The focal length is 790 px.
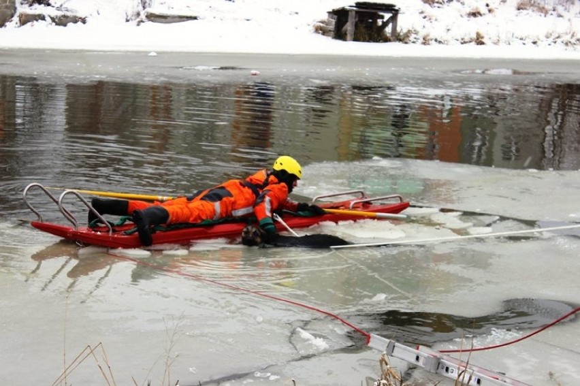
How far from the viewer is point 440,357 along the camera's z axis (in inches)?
156

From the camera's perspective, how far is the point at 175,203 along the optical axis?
658cm

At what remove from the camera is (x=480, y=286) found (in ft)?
18.7

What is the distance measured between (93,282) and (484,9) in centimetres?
3094

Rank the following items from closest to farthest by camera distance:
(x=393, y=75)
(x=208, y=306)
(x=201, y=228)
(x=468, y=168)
(x=208, y=306), (x=201, y=228), (x=468, y=168), (x=393, y=75)

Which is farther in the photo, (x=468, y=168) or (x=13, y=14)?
(x=13, y=14)

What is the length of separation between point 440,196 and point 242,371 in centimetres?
486

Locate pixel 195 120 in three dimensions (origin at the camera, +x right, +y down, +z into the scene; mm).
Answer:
(-1474, -1128, 12406)

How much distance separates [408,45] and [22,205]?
862 inches

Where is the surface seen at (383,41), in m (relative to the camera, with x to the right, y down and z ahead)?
(3.31, -5.36, 28.02)

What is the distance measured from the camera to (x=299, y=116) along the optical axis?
1329 centimetres

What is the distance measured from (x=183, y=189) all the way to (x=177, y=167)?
102cm

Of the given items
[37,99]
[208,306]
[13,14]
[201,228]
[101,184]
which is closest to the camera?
[208,306]

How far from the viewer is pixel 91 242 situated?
6.19m

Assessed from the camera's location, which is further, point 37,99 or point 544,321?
point 37,99

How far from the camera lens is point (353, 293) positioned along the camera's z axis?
17.9ft

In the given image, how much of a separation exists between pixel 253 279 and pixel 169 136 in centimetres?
581

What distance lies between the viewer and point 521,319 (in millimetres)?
5082

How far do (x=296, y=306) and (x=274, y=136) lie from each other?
6.54 meters

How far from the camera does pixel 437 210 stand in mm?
7918

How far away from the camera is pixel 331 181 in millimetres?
8906

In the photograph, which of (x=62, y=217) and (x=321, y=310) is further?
(x=62, y=217)

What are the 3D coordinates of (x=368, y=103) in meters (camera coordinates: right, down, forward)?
(1.51, -1.71, 15.23)
